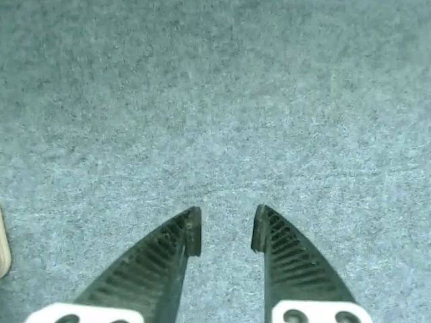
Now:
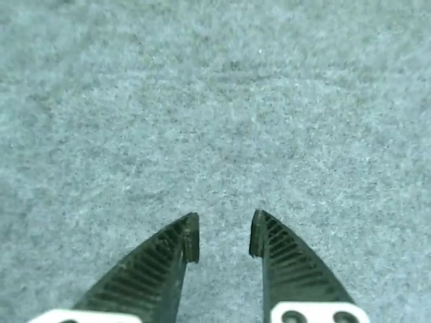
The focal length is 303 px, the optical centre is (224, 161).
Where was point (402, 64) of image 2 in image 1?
[304, 171]
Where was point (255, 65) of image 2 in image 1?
[207, 185]
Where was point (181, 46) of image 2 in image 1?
[158, 179]
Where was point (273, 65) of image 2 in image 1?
[218, 184]
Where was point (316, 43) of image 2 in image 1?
[244, 166]
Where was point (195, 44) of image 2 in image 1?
[167, 177]
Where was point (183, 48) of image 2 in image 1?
[159, 180]
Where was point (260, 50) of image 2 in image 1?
[209, 175]
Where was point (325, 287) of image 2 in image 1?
on the gripper
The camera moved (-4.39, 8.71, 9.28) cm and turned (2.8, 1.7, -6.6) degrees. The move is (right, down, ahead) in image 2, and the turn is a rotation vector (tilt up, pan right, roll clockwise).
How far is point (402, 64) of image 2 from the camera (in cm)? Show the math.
In image 1: (304, 171)
Lens distortion: small
With the camera's turn undone = (304, 171) rotated by (-2.8, -1.7, 6.6) degrees = (292, 194)
Parallax in y = 194 − 64 = 130 px
Pixels from centre = 194 − 161 = 33 px
Depth = (focal length × move down − pixels from centre × move ahead) ÷ parallax = (303 × 8.71 − 33 × 9.28) ÷ 130 = (2639.13 − 306.24) ÷ 130 = 2332.89 ÷ 130 = 17.9 cm
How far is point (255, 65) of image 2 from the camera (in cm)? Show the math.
In image 1: (207, 185)
Lens distortion: small
With the camera's turn undone = (207, 185) rotated by (-2.8, -1.7, 6.6) degrees = (194, 197)
Parallax in y = 197 − 65 = 132 px
Pixels from centre = 197 − 161 = 36 px
Depth = (focal length × move down − pixels from centre × move ahead) ÷ parallax = (303 × 8.71 − 36 × 9.28) ÷ 132 = (2639.13 − 334.08) ÷ 132 = 2305.05 ÷ 132 = 17.5 cm
